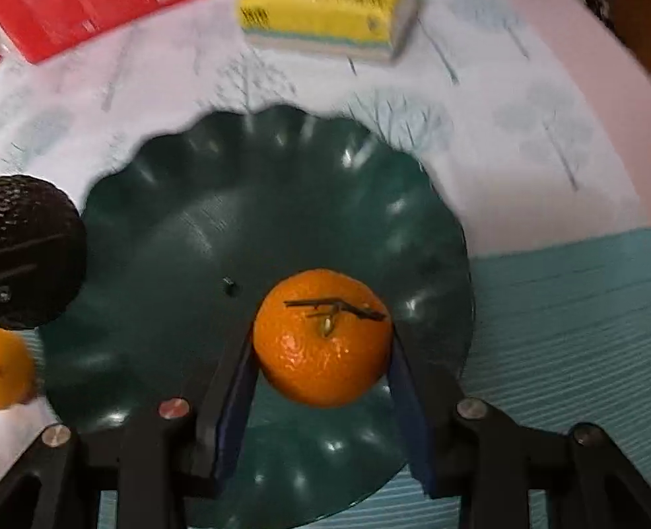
1. Between the spot at (148,58) and the spot at (10,458), what's closest to the camera? Reply in plain English.
That's the spot at (10,458).
2. What's the as-the-crow-flies distance from the spot at (148,58) to the spot at (10,458)? No need to be exact. Reply in plain English.
roughly 36 cm
3. does the spot at (284,444) sit closer to the lens than the spot at (574,59) does
Yep.
4. At what distance from the camera does the spot at (364,453) appear? No need to be exact. Reply in plain English.
About 16 cm.
5. For this image, determine the depth of the spot at (37,300). No need to be exact. Reply in plain English.
About 11 cm.
6. how far the spot at (284,444) from the spot at (574,59)
No need to be exact. Reply in plain English.
Close to 37 cm.
